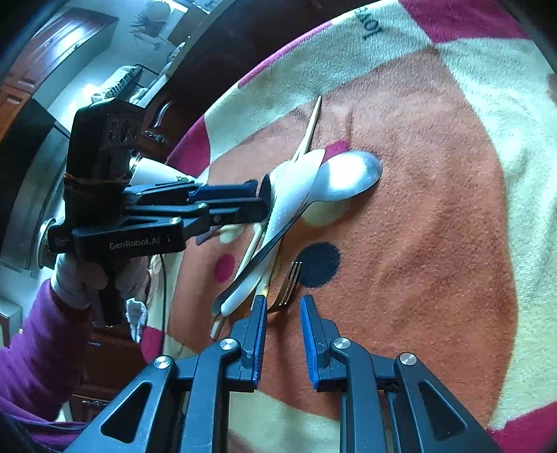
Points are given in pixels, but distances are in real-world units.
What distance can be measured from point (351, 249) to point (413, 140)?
0.271 ft

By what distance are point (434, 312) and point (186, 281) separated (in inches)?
10.16

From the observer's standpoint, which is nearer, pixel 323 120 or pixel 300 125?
pixel 323 120

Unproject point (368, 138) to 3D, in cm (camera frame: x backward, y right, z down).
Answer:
(-13.6, 6.4, -6.4)

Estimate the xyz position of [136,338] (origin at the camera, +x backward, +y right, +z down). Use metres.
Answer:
(-0.338, -0.300, 0.227)

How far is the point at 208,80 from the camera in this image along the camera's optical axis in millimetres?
879

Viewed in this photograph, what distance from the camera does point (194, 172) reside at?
374 mm

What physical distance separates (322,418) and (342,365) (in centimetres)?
5.3

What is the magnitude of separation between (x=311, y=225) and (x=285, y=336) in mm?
74

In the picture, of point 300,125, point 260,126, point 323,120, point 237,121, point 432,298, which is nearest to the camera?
point 432,298

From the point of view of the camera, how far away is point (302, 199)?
14.2 centimetres

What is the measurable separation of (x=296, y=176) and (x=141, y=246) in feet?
0.36

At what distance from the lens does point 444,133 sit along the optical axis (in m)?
0.10

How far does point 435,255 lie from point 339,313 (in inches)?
2.29

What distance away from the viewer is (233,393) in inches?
5.06

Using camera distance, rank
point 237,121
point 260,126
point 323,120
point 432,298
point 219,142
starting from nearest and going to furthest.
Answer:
point 432,298 < point 323,120 < point 260,126 < point 237,121 < point 219,142

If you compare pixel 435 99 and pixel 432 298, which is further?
pixel 435 99

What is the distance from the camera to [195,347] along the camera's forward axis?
0.18 meters

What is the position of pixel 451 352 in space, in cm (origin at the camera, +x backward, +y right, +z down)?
(-5.8, 7.4, 5.1)

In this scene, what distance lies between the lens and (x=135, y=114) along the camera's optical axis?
0.14m

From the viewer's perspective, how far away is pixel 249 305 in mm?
155

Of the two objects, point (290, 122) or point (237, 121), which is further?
point (237, 121)

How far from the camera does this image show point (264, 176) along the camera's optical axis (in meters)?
0.21
